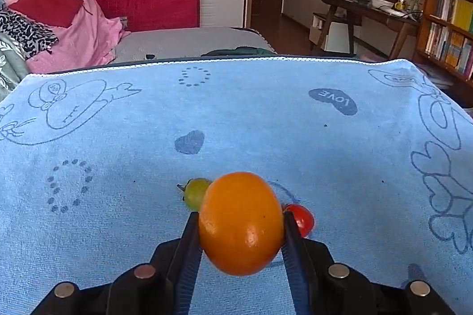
**Question:** To bring the blue towel at (61,188) to the orange tomato at (240,209), is the motion to the right or to the left in the image?
**Answer:** right

**Question:** Is the orange tomato at (240,209) wider than 0.9 in in width? Answer yes or no.
**Answer:** yes

**Question:** i need to know: does the blue towel at (61,188) go farther from the camera or closer to the camera when it's moved to the orange tomato at (240,209)?
**Answer:** closer

